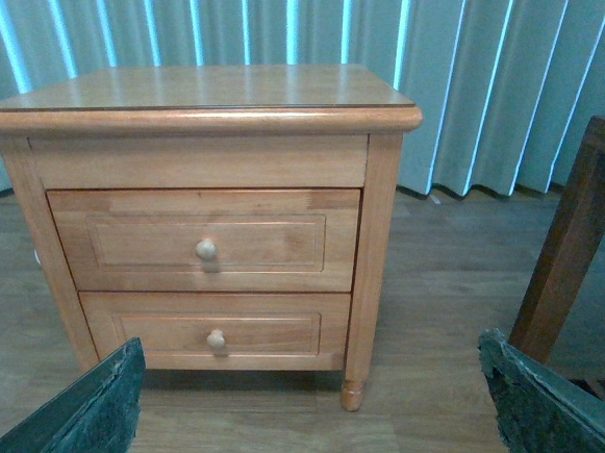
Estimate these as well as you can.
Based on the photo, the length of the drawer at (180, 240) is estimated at 363 mm.
